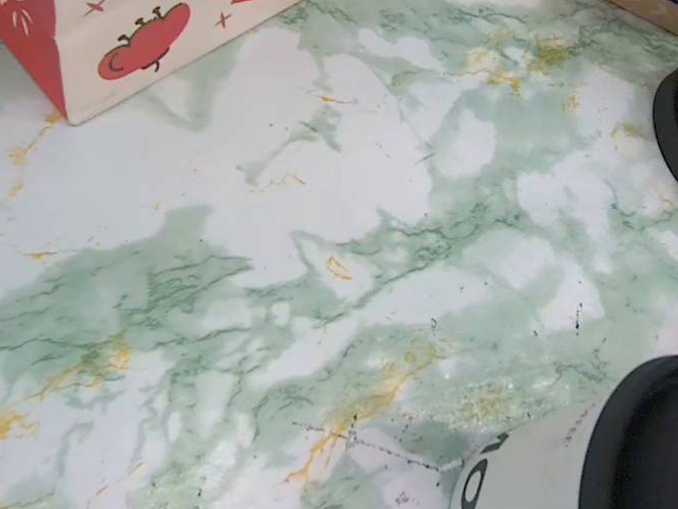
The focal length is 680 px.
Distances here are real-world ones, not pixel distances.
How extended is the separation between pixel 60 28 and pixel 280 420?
14.5cm

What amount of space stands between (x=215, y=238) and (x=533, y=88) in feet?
0.583

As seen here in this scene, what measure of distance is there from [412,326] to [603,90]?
0.173 metres

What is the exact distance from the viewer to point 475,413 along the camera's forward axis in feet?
0.935

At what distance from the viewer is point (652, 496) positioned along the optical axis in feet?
0.531

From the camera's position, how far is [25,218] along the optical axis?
258mm

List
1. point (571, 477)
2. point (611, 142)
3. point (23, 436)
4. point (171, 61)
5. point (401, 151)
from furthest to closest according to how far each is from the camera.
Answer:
point (611, 142) → point (401, 151) → point (171, 61) → point (23, 436) → point (571, 477)

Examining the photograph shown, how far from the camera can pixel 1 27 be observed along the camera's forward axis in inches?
10.22

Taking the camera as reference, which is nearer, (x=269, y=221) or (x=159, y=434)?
(x=159, y=434)

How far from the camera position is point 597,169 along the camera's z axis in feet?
1.103

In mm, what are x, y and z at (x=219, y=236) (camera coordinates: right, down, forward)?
(-43, -8, 274)

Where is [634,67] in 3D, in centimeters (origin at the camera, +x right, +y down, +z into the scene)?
(17.2, -10.2, 36.4)

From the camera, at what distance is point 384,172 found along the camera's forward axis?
0.301 m

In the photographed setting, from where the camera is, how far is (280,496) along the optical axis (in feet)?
0.847

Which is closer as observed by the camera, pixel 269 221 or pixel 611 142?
pixel 269 221

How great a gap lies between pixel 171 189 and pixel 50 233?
43 millimetres

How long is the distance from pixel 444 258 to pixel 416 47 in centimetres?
9.9

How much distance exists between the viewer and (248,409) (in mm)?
262

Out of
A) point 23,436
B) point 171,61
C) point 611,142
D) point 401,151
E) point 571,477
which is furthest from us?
point 611,142

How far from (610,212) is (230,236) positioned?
0.190 m

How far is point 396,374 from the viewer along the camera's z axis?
0.920 ft

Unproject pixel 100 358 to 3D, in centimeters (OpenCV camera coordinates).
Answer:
(-7.8, 3.1, 25.4)

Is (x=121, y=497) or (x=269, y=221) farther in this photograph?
(x=269, y=221)
